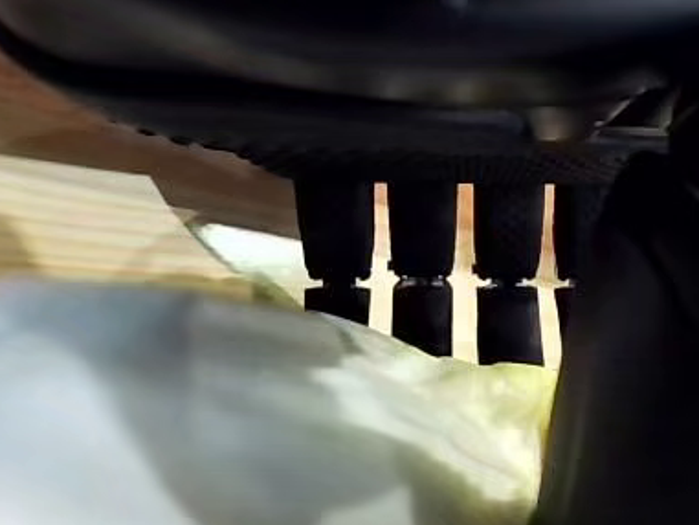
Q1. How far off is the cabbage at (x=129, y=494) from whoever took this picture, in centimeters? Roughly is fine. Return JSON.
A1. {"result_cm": 7}

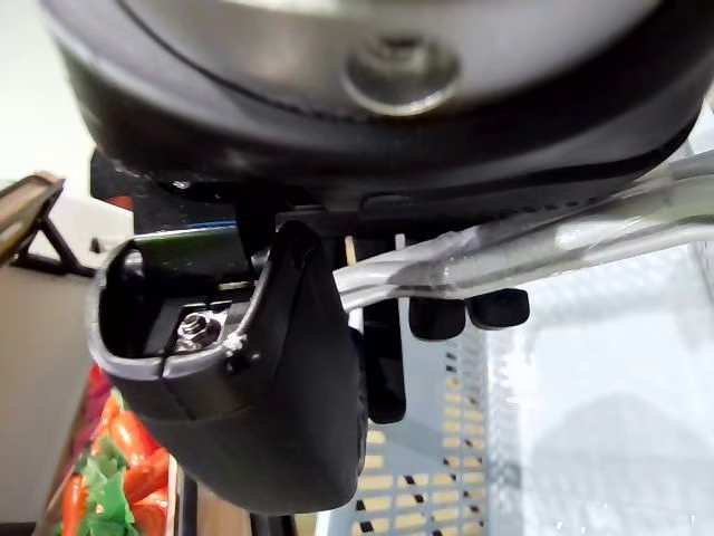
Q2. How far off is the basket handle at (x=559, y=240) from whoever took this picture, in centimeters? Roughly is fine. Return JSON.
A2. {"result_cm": 8}

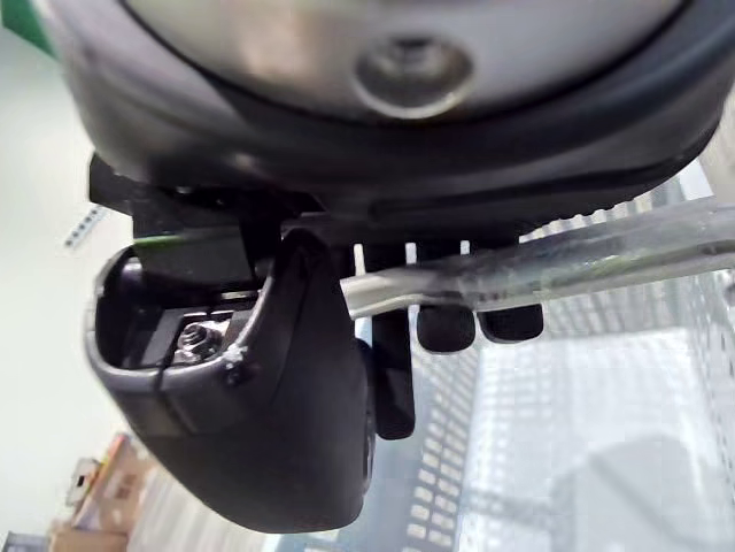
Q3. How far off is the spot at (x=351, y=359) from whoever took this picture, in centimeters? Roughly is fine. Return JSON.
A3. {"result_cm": 8}

